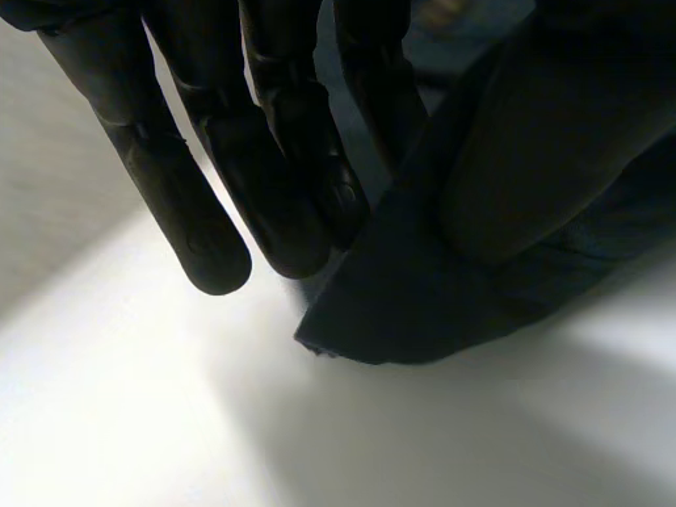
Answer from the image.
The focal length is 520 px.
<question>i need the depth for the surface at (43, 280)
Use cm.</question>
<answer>58.5 cm</answer>
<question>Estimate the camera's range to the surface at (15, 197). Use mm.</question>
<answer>561 mm</answer>
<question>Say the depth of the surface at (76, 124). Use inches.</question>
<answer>22.9 in</answer>
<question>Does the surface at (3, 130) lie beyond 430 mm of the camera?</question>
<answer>yes</answer>
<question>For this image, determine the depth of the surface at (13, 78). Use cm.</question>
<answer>54.6 cm</answer>
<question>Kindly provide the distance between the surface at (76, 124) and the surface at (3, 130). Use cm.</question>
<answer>7.0 cm</answer>
